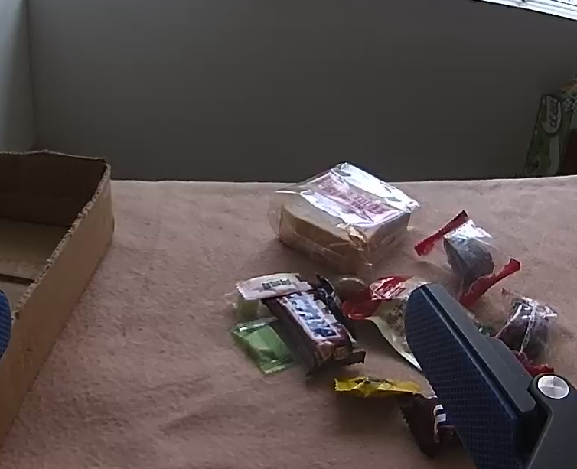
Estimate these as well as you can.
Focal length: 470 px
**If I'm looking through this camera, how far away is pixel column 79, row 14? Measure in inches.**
Pixel column 79, row 14 sits about 27.8 in away.

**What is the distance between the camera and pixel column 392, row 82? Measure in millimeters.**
I'd say 887 mm.

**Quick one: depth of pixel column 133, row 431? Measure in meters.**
Around 0.221 m.

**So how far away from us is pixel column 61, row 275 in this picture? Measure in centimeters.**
Around 25.0 cm.

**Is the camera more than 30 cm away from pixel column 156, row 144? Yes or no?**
Yes.

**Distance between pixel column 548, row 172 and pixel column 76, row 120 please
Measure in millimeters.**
Looks like 1037 mm.

